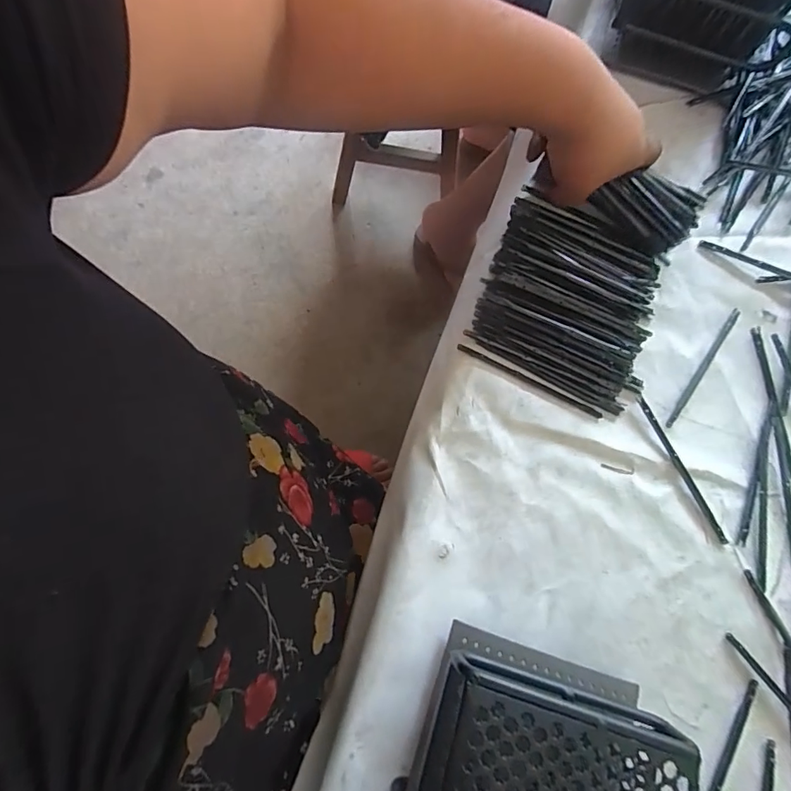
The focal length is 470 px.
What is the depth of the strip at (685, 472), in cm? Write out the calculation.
Opposite edges: (638, 397), (726, 545)
True size ≈ 14.5 cm
Size in the image = √((726 - 638)² + (545 - 397)²) = 172 px
Depth = focal length · true size / size in the image = 470 · 14.5 / 172 = 39.6 cm
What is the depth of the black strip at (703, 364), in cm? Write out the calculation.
Opposite edges: (738, 309), (666, 427)
True size ≈ 12.2 cm
Size in the image = √((738 - 666)² + (427 - 309)²) = 138 px
Depth = focal length · true size / size in the image = 470 · 12.2 / 138 = 41.6 cm
